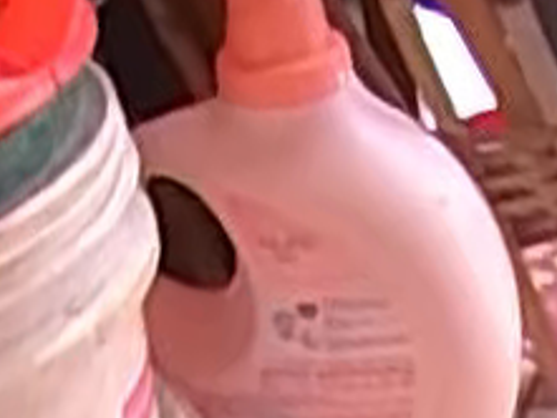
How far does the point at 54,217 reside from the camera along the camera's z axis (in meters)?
0.744

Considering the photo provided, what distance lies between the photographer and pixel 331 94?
0.900 m

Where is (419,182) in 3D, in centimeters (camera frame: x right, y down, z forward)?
(6.8, -1.3, 92.2)

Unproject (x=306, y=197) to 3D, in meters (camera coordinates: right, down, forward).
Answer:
(0.013, -0.005, 0.904)

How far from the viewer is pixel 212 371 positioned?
3.176 ft

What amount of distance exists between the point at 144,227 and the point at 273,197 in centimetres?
8.2

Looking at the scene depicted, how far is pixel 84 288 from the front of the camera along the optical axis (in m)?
0.772

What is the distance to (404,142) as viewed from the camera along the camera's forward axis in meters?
0.931

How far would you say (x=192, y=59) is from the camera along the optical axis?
103.9 cm

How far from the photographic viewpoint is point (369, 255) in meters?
0.902

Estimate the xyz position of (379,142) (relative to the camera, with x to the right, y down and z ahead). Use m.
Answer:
(0.048, -0.032, 0.923)

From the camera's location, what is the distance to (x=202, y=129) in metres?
0.925

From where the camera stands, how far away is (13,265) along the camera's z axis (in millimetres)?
734

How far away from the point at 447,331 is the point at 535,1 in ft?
0.559

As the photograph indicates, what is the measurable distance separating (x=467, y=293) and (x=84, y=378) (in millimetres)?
223
